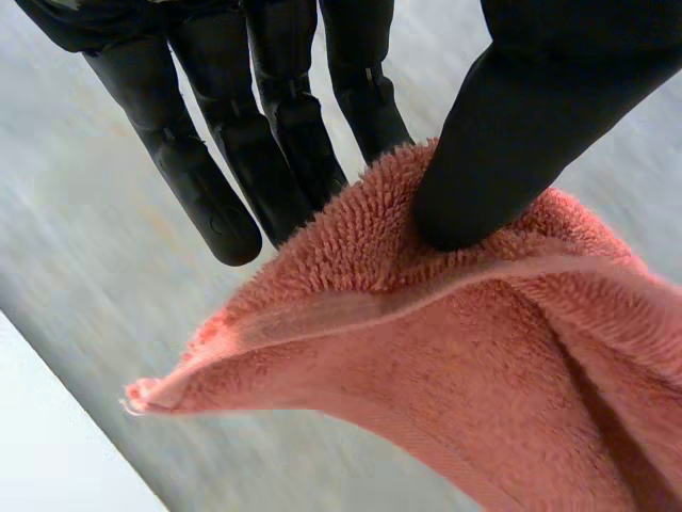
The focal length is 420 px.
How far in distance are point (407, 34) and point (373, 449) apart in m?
0.554

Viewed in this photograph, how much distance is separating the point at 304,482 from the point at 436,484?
0.567ft

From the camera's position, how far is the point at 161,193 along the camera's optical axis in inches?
22.99

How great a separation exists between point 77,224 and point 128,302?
13.4 cm

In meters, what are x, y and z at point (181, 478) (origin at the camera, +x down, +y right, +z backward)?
(0.301, -0.220, -0.571)

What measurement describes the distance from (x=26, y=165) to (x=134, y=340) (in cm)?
29.7

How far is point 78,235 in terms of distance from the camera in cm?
59.2

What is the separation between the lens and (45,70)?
591mm

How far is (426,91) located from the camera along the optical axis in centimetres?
56.0

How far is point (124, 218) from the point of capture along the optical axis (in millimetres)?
587

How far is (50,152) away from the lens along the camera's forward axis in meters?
0.592

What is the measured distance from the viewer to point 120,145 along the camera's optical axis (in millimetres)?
587

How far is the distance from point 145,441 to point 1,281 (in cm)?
31.2

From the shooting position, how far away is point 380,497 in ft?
1.779

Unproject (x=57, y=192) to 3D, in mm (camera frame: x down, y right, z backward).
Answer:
(-96, -407, -593)

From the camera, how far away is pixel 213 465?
56.7 cm

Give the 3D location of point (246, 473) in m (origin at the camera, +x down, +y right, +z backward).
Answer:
(0.289, -0.129, -0.562)

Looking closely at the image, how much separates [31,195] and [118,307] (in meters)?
0.206
